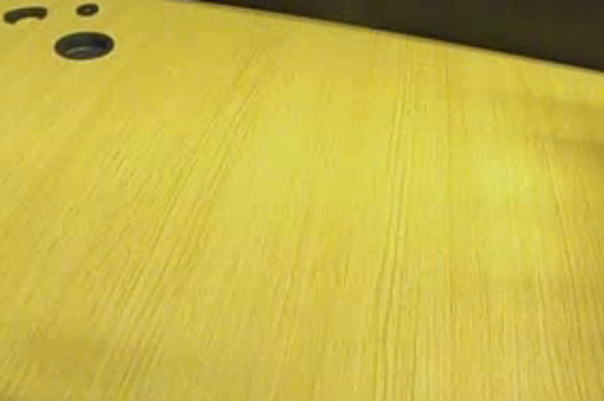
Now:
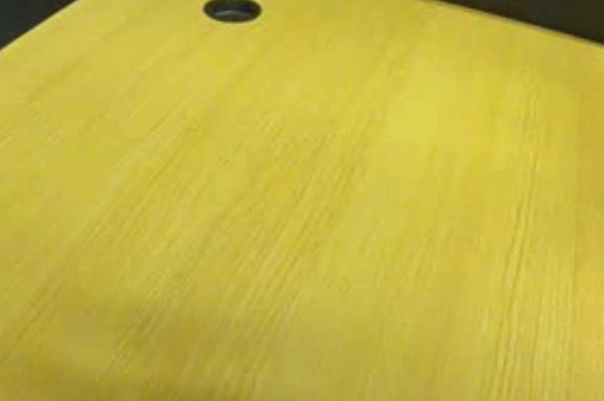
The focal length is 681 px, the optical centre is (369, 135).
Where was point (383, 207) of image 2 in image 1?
[245, 239]
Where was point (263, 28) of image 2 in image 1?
[118, 61]
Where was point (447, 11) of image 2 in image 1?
[306, 25]
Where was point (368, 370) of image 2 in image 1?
out of view
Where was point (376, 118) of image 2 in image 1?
[235, 144]
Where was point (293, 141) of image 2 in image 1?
[150, 177]
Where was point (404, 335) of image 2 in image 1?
[278, 372]
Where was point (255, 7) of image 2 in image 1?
[108, 40]
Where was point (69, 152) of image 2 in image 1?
out of view
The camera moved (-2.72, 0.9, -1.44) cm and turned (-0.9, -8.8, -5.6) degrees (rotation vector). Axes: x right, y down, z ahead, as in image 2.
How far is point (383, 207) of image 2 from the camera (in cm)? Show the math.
Match in image 1: (245, 239)
Lens distortion: too large to triangulate
Depth: about 43.3 cm
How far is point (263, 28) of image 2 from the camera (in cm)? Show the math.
Match in image 1: (118, 61)
Lens distortion: too large to triangulate
Depth: about 61.1 cm
